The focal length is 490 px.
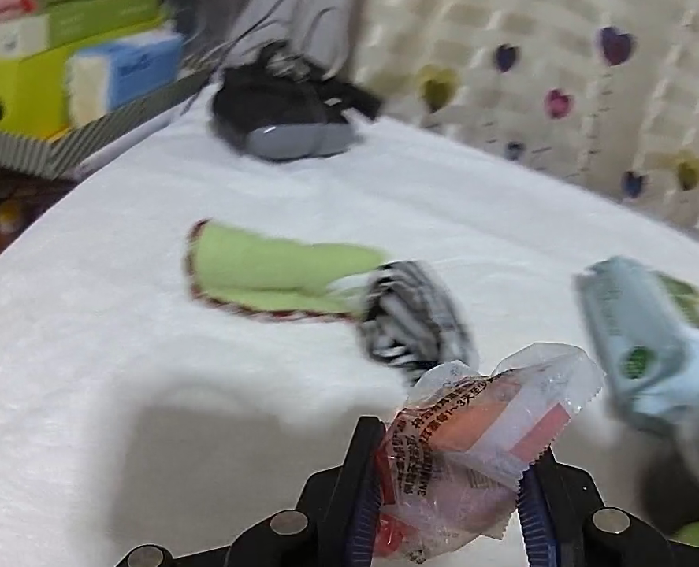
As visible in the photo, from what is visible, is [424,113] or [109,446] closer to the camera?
[109,446]

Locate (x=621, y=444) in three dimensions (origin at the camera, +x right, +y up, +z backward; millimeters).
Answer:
(165, -101, -255)

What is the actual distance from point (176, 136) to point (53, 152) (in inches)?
5.27

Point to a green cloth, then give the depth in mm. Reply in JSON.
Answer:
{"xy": [272, 275], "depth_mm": 264}

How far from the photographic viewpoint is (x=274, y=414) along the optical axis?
0.237 metres

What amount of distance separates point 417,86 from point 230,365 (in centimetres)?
56.2

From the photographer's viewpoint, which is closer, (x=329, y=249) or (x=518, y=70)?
(x=329, y=249)

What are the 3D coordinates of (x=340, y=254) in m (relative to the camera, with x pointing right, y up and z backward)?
(-0.005, 0.016, -0.265)

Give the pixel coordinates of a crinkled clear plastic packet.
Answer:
(485, 440)

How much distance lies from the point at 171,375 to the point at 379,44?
53.8 centimetres

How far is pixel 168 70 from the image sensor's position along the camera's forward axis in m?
0.503

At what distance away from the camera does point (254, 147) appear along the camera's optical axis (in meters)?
0.429

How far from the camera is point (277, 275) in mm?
264

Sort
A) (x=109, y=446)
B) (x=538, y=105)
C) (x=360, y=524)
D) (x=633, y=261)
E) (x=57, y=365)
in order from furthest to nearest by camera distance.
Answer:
(x=538, y=105) → (x=633, y=261) → (x=57, y=365) → (x=109, y=446) → (x=360, y=524)

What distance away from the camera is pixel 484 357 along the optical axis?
298 millimetres

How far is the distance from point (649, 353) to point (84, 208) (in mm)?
422

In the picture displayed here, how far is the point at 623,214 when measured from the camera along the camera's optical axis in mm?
556

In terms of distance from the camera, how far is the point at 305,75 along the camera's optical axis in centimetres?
46.0

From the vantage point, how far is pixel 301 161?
0.461 meters
